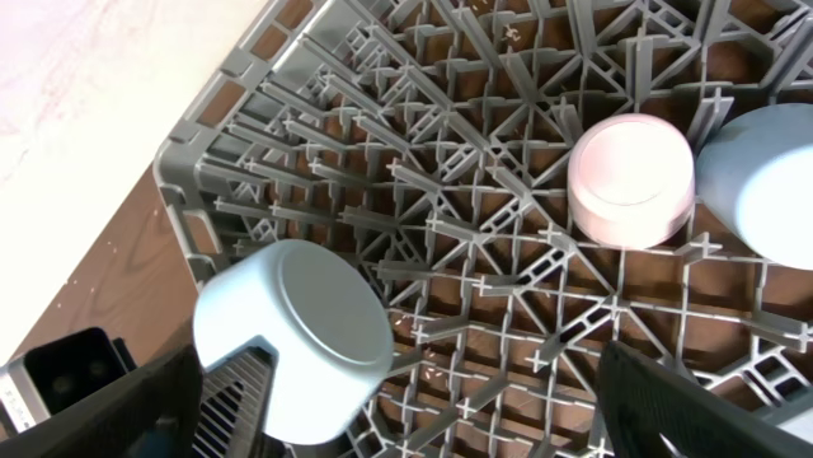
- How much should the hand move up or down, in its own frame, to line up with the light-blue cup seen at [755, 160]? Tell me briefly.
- Moving 2.0 centimeters up aligns it.
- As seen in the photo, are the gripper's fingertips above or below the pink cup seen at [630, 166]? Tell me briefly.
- In the photo, the gripper's fingertips are below the pink cup seen at [630, 166].
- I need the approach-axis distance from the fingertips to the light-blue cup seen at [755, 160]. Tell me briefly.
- 11.4 centimeters forward.
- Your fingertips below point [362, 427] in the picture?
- No.
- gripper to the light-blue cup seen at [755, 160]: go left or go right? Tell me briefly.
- Right, no doubt.
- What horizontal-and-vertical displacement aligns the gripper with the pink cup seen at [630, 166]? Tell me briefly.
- Move 11.4 centimeters right and 1.3 centimeters up.
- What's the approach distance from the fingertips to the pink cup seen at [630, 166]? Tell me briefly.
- 12.9 centimeters from the fingertips.
